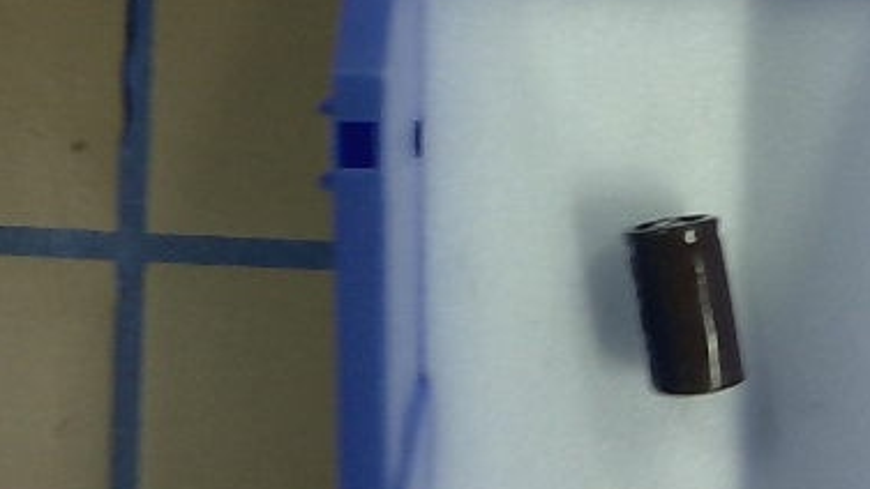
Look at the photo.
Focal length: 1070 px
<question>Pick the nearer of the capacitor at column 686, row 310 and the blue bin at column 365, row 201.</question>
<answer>The blue bin.</answer>
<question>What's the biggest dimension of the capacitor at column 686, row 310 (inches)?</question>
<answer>2.2 inches.</answer>
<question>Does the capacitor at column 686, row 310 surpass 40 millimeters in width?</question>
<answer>No.</answer>
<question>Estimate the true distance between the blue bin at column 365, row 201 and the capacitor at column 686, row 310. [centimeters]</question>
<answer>12.8 centimeters.</answer>
